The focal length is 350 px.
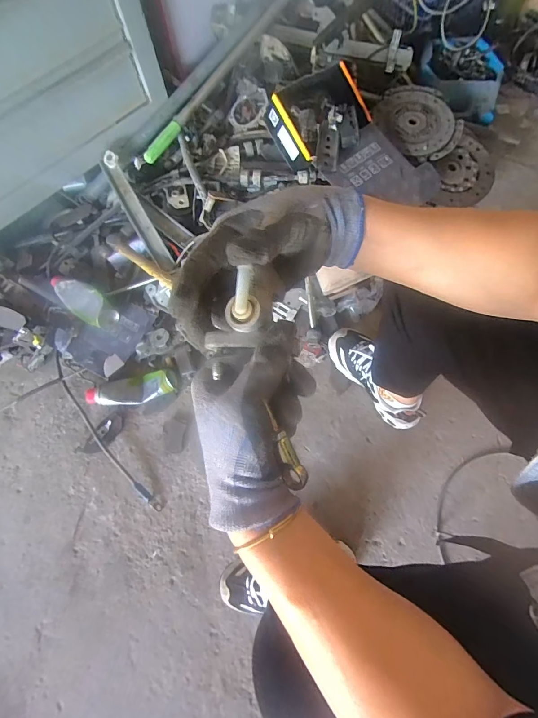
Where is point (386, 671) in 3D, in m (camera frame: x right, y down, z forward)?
(0.066, 0.174, 0.194)

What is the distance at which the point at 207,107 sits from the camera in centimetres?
95.7

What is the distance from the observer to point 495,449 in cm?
76.7

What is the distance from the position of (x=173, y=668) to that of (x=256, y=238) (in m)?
0.82

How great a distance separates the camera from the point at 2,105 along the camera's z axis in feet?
2.38

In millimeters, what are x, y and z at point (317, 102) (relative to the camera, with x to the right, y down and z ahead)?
(117, -622, 842)

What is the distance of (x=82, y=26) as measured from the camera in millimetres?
705

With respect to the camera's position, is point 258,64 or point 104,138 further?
point 258,64

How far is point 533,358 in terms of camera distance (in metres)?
0.35

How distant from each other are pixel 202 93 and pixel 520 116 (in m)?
0.95

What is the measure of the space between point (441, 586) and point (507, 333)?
0.863ft

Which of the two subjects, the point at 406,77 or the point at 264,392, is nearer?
the point at 264,392

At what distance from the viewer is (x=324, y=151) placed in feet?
2.68

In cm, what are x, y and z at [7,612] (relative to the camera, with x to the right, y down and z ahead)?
(-52.3, 50.6, 69.4)

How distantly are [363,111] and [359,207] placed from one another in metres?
0.76

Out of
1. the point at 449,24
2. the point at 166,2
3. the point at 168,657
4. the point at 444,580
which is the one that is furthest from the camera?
the point at 449,24

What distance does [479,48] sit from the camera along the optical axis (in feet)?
3.42

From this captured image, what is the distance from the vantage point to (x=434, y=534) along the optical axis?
0.72 metres

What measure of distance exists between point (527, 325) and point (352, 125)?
27.70 inches

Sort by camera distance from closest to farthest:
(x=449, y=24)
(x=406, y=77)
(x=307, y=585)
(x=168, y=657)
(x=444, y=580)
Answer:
(x=307, y=585), (x=444, y=580), (x=168, y=657), (x=406, y=77), (x=449, y=24)

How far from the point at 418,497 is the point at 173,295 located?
72.8 cm

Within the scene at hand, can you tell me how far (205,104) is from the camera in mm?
960

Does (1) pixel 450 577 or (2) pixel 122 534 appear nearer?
(1) pixel 450 577
